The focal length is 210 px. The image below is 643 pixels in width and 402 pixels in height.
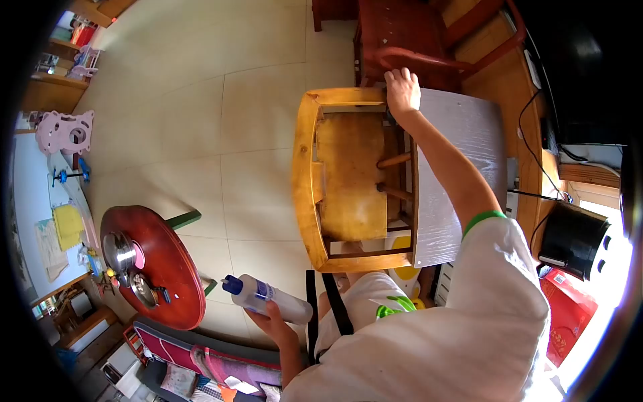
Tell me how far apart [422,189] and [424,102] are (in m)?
0.225

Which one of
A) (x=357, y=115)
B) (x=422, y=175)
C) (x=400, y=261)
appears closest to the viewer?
(x=422, y=175)

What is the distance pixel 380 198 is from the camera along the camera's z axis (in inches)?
25.39

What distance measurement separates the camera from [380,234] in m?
0.662

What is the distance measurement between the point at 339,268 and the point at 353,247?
0.272m

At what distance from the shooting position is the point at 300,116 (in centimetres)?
46.4

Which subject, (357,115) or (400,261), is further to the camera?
(357,115)

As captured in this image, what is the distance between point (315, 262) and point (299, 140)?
30.3 cm

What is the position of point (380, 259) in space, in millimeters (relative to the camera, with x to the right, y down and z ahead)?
(151, 169, 491)

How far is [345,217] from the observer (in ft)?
2.144

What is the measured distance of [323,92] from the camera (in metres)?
0.459

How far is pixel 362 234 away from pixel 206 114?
133.8 cm

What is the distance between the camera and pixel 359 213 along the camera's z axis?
65.1cm

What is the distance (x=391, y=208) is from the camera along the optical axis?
0.875m

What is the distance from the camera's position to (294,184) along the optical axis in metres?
0.487

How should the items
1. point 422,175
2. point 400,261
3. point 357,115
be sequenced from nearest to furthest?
point 422,175 → point 400,261 → point 357,115

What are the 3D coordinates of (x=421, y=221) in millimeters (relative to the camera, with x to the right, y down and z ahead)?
(250, 70, 467)

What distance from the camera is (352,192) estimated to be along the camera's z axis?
2.093 feet

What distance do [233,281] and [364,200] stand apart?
0.463 metres

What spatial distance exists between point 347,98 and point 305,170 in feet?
0.663

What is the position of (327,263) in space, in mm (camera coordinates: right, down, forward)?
(16, 179, 505)
